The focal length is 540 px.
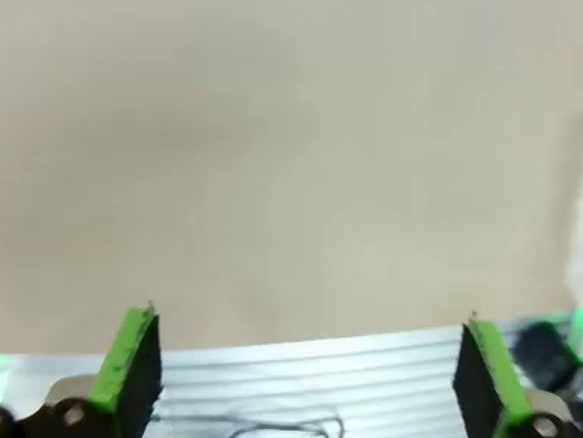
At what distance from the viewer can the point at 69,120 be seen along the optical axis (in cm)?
36.1

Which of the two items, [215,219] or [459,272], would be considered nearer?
[215,219]

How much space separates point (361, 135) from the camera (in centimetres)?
40.0

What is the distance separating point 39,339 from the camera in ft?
1.43

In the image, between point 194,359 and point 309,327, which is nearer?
point 309,327

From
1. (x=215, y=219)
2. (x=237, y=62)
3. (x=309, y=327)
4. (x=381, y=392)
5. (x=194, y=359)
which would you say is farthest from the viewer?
(x=381, y=392)

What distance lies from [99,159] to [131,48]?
0.08 meters

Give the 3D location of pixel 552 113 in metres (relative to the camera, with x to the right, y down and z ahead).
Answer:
(0.221, -0.087, 0.418)

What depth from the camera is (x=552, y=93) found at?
0.41m

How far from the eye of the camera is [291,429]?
72.1cm

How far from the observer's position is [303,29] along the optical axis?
0.36 metres

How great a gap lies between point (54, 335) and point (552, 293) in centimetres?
47.3

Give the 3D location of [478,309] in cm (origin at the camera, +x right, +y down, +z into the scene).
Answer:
(17.9, 8.8, 49.5)

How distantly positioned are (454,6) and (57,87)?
0.961 feet

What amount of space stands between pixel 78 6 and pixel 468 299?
409 mm

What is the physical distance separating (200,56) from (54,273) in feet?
0.69

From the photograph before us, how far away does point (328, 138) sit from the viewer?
0.40m

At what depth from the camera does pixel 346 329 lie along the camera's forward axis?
477 millimetres

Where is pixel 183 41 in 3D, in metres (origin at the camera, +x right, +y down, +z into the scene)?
(-0.073, -0.120, 0.351)

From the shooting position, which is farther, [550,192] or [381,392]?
[381,392]

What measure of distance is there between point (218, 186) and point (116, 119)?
0.09m

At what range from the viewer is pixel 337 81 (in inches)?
14.96

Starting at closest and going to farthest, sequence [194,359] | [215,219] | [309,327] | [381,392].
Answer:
[215,219]
[309,327]
[194,359]
[381,392]
